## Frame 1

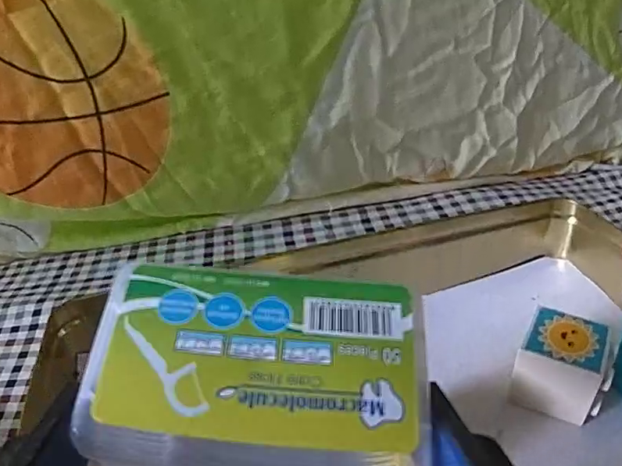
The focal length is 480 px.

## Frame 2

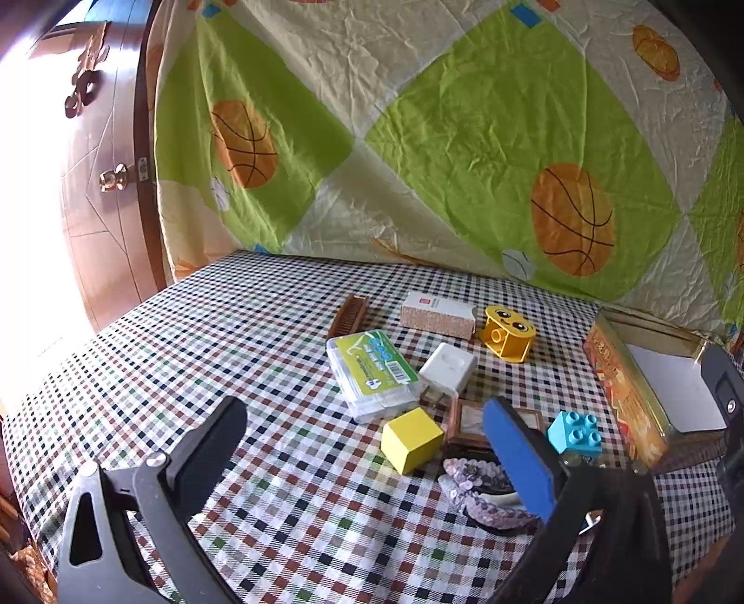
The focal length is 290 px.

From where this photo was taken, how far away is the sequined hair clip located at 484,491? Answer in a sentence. From the lens, the sequined hair clip located at 484,491 is about 11.7 cm away.
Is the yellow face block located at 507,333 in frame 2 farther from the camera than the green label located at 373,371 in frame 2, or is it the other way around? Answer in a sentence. Of the yellow face block located at 507,333 in frame 2 and the green label located at 373,371 in frame 2, the one farther from the camera is the yellow face block.
